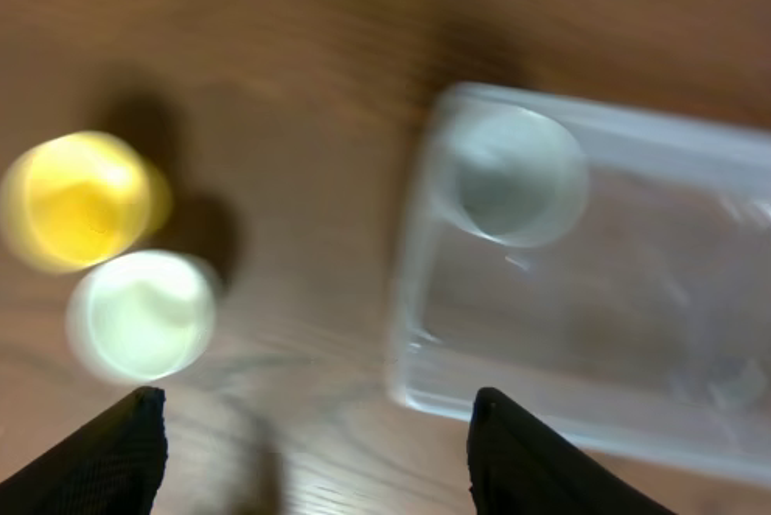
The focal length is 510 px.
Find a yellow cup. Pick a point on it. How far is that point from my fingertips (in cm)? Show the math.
Where the fingertips would meet: at (308, 414), depth ≈ 9.5 cm
Yellow cup: at (83, 203), depth ≈ 33.9 cm
Forward = object depth - fingertip depth = 33.9 - 9.5 = 24.4 cm
Right of the fingertips ≈ -15.4 cm
Down from the fingertips ≈ -5.6 cm
Total distance = √(forward² + right² + down²) = √(24.4² + (-15.4)² + (-5.6)²) = 29.4 cm
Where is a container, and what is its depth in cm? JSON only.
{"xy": [611, 307], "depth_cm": 38.0}
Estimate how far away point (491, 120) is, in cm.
29.4
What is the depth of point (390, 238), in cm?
38.0
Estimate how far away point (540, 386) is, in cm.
38.5
